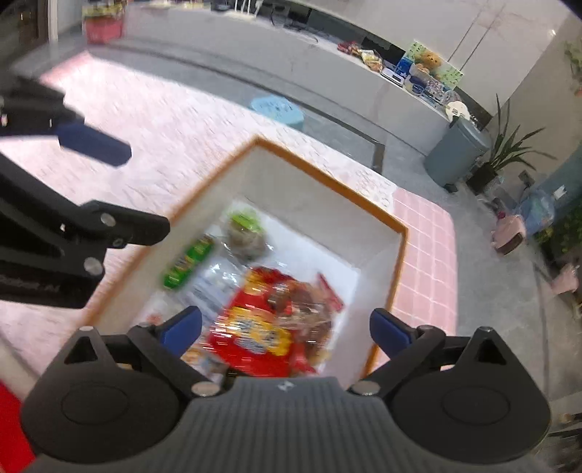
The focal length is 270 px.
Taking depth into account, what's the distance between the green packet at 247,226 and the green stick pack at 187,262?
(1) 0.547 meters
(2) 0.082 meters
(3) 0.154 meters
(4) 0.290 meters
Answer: 2
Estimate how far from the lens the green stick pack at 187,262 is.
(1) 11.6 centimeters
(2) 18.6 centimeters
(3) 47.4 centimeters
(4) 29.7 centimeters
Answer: 4
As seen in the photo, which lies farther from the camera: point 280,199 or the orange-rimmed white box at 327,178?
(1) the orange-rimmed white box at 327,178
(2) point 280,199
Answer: 2
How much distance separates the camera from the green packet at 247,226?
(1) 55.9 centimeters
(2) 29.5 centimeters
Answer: 2
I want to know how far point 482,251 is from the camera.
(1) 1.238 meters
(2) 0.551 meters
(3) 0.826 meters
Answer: 1
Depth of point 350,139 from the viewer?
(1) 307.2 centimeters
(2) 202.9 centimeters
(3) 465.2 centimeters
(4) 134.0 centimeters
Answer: 4
